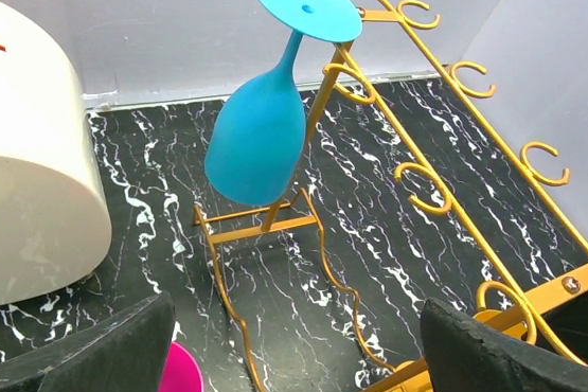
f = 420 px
The rack at (407,377): still ahead of the fingertips after they advance 100 millimetres in the direction they face? (yes/no)
Answer:
No.
Tell me whether the rack at (407,377) sits left of the fingers. (yes/no)
Answer:
No.
